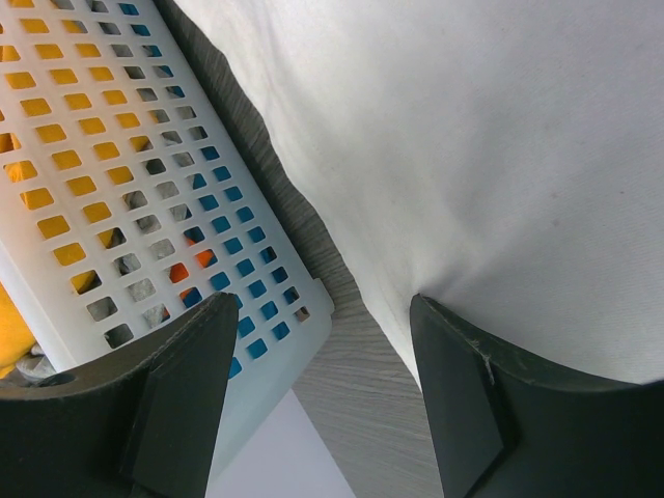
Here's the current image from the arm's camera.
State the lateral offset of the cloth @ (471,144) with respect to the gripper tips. 1.6 inches right.
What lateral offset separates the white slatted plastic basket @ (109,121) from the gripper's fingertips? 3.2 inches left.
